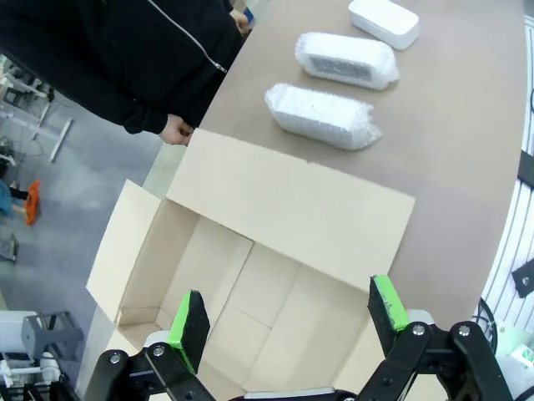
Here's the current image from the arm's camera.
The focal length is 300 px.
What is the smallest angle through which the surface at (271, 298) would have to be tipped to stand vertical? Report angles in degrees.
Around 89 deg.
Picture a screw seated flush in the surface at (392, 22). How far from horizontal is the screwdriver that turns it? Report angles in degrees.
Around 89 deg.
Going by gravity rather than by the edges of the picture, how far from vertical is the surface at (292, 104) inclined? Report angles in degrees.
Around 88 deg.
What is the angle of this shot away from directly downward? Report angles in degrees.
Around 26 deg.
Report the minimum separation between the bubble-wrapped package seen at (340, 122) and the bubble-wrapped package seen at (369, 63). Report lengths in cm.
Around 6 cm.
